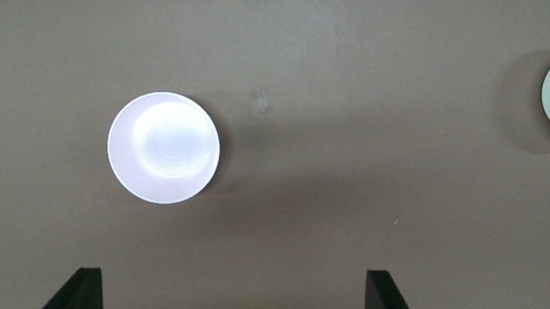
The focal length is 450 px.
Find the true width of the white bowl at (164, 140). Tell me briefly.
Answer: Somewhere near 12.4 centimetres.
